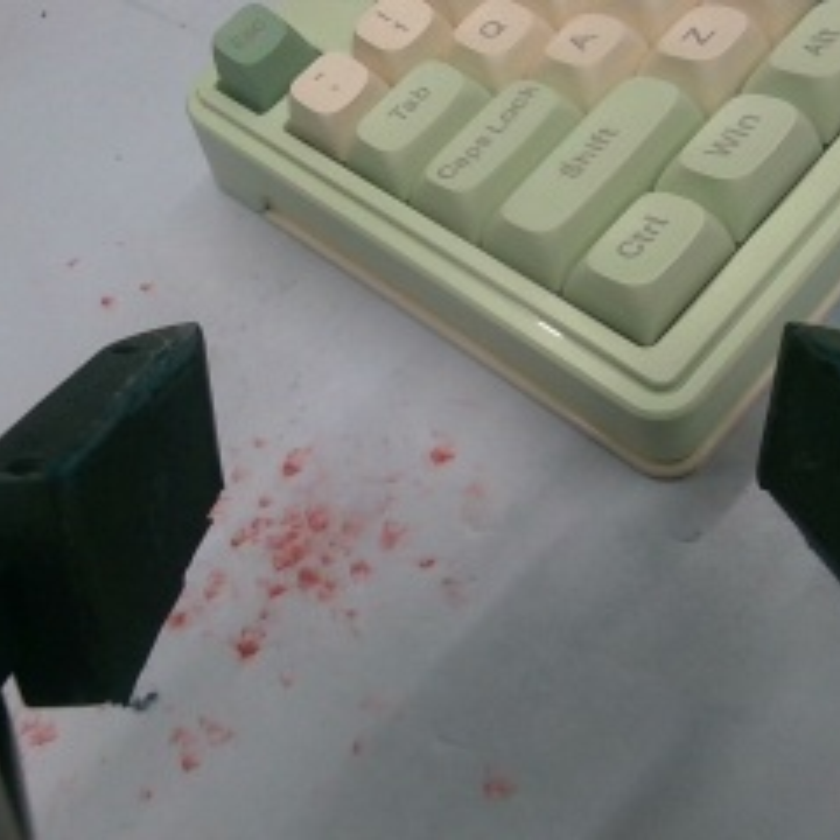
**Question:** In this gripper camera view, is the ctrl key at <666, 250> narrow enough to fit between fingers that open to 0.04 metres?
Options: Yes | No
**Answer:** Yes

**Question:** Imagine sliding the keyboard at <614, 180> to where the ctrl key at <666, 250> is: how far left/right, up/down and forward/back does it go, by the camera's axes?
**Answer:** Right: 0.006 metres, down: 0.013 metres, back: 0.009 metres.

